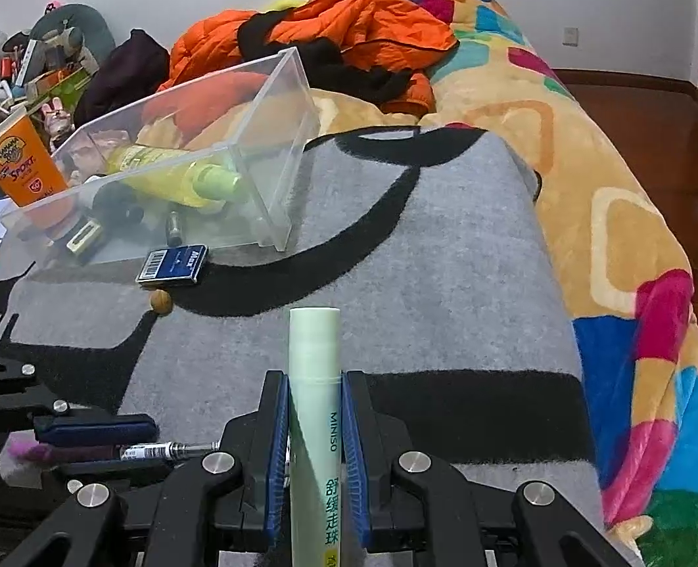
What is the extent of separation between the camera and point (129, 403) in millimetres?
193

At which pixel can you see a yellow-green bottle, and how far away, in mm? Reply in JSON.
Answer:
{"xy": [179, 174], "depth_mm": 206}

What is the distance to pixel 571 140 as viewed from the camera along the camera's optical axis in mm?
469

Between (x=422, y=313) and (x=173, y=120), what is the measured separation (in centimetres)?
30.1

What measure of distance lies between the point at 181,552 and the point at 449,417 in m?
0.130

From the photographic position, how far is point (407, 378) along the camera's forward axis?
177 millimetres

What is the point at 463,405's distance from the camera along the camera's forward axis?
16.3 centimetres

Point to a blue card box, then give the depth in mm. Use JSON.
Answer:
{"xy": [173, 263], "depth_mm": 247}

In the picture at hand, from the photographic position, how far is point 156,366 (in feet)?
0.678

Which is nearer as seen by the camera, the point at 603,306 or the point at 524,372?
the point at 524,372

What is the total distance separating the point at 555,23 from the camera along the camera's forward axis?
4.789 ft

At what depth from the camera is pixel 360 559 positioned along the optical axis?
5.13 inches

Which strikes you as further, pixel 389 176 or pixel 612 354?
pixel 612 354

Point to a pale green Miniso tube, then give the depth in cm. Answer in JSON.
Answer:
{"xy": [315, 440], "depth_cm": 11.0}

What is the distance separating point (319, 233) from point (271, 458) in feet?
0.591

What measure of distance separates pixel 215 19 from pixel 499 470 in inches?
37.88

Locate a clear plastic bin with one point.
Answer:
[277,158]

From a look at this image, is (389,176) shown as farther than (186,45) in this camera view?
No

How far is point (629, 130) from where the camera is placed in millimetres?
1348

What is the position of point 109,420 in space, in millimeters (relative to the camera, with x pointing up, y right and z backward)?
(-65, -110, -157)

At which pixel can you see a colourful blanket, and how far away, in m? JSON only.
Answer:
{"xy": [632, 243], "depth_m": 0.362}

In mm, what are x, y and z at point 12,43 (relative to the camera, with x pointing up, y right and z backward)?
(1272, -1698, -1263)

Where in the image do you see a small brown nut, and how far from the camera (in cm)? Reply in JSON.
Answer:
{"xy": [162, 302], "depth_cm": 22.8}
